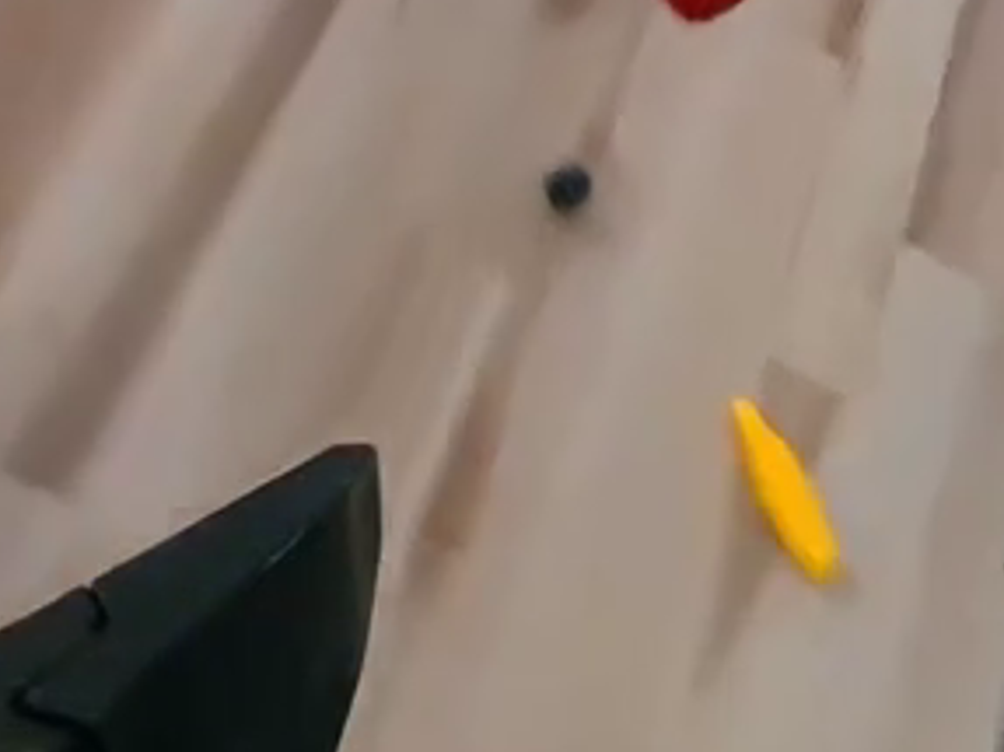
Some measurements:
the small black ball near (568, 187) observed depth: 38.2cm
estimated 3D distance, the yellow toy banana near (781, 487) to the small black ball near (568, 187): 12.6cm
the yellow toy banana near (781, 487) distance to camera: 38.8cm
